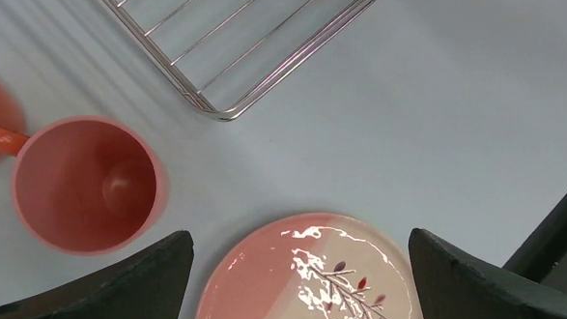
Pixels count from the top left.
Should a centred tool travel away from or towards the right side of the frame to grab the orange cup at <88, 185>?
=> away from
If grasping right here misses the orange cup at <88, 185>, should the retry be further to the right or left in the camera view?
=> left
